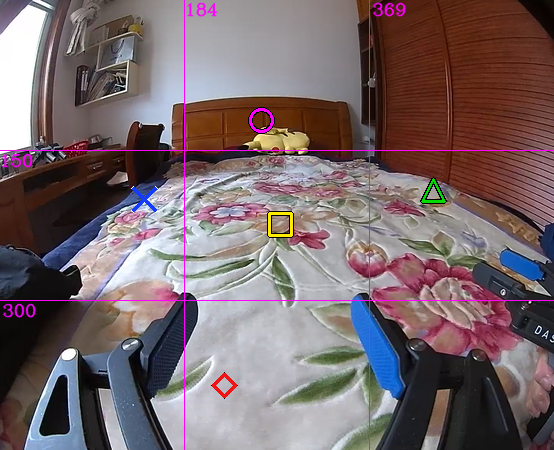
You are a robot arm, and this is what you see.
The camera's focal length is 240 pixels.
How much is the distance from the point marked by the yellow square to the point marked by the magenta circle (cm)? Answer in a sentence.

The distance from the point marked by the yellow square to the point marked by the magenta circle is 141.2 centimeters.

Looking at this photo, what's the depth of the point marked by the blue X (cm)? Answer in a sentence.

The camera sees the point marked by the blue X at a depth of 83.1 centimeters.

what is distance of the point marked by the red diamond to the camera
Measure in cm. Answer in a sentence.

The point marked by the red diamond lies at roughly 18.2 centimeters from the camera.

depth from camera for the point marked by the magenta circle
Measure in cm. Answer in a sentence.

The z-distance from the camera to the point marked by the magenta circle is 171.4 centimeters.

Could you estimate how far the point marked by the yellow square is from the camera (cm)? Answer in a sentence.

The estimated depth of the point marked by the yellow square from the camera is 56.2 centimeters.

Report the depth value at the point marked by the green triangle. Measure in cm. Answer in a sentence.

From the viewpoint of this photo, the point marked by the green triangle is 75.1 centimeters away.

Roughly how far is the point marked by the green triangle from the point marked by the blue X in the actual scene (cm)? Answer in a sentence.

Measured in 3D, the distance from the point marked by the green triangle to the point marked by the blue X is 111.5 centimeters.

